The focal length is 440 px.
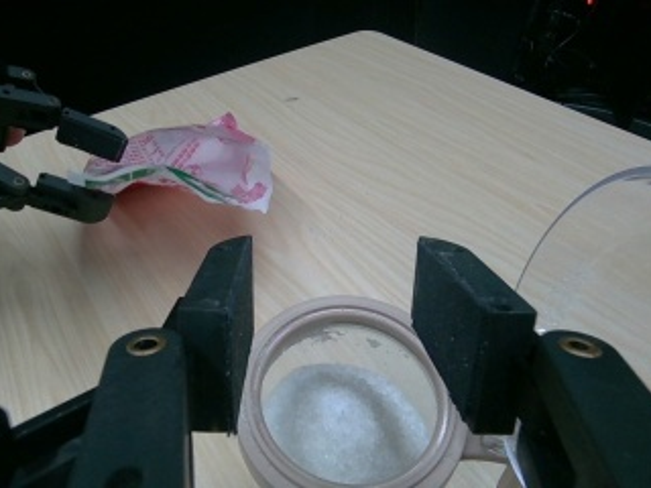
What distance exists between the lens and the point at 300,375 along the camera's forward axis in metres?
0.172

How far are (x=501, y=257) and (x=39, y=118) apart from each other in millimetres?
317

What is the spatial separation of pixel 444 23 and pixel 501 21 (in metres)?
0.174

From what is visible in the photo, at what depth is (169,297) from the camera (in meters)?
0.290

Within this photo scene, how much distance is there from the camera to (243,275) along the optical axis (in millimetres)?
86

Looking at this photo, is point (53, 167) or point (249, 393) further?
point (53, 167)

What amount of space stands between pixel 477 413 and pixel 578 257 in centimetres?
7.9

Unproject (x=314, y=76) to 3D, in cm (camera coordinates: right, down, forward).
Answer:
(-1.4, -20.2, 53.2)

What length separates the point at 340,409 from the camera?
0.170 metres

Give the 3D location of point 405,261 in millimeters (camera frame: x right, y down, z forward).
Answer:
(57, 12, 320)

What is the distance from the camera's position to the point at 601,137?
0.446m

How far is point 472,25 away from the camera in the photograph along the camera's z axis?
146.0cm

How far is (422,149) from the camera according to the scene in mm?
422

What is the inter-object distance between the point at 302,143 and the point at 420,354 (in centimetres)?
30.2

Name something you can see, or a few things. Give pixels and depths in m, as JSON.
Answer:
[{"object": "bag", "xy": [192, 157], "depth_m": 0.323}, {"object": "jar", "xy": [344, 310], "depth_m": 0.176}]

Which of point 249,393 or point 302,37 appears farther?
point 302,37

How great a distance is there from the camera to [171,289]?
0.971 ft

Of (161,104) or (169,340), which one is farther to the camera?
(161,104)
